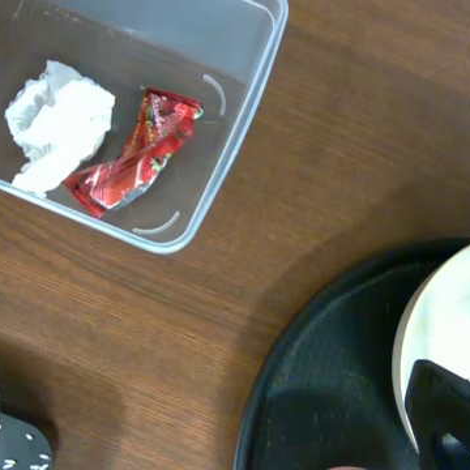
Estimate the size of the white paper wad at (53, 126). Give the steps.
Real span ≈ 9.9 cm
Edge pixels: (14, 186), (86, 77)
Span in the image = √((86 - 14)² + (186 - 77)²) = 131 px
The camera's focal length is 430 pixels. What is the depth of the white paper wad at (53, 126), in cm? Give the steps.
Distance = focal length · real span / span in the image = 430 · 9.9 / 131 = 32.5 cm
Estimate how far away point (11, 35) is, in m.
0.352
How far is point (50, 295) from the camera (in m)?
0.317
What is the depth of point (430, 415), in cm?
8.6
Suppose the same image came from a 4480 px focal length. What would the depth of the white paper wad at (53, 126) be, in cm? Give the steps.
Distance = focal length · real span / span in the image = 4480 · 9.9 / 131 = 338.6 cm
